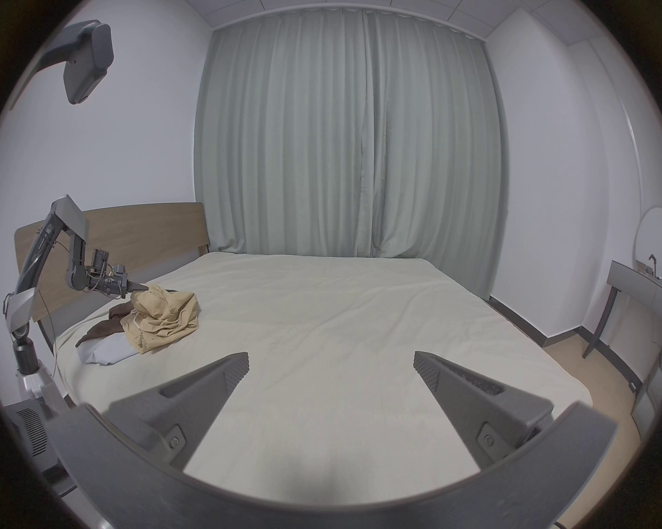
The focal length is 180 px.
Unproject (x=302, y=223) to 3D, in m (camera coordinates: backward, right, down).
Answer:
(-1.431, -0.224, -0.338)

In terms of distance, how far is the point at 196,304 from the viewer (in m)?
0.592

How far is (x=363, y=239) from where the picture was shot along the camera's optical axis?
4.674 feet

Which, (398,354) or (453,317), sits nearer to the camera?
(398,354)

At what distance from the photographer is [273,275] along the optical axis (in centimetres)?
103.9

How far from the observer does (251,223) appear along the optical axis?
1.454 m

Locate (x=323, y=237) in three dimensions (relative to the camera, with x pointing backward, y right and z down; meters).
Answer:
(-1.452, -0.058, -0.223)

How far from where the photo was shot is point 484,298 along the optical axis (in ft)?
4.692

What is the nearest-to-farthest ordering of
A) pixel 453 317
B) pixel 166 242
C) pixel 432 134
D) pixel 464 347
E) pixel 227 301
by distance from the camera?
pixel 464 347 → pixel 453 317 → pixel 227 301 → pixel 166 242 → pixel 432 134

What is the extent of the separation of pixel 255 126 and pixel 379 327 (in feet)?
5.518

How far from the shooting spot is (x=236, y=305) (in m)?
0.682

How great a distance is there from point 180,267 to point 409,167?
6.198ft

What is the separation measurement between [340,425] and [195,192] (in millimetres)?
1896

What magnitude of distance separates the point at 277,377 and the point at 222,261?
1.153 m

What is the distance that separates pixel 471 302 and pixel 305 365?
804 millimetres

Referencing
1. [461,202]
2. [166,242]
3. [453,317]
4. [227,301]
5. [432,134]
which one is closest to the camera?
[453,317]

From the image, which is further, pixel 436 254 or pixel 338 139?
pixel 436 254

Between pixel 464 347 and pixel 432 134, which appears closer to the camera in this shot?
pixel 464 347

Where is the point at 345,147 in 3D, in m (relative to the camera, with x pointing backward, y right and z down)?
(-1.225, 0.116, -0.906)

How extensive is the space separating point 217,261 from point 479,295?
2381mm

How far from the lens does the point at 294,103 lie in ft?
3.593

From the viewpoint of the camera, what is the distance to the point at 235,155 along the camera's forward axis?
1.268 m

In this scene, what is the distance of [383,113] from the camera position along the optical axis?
1.073 meters
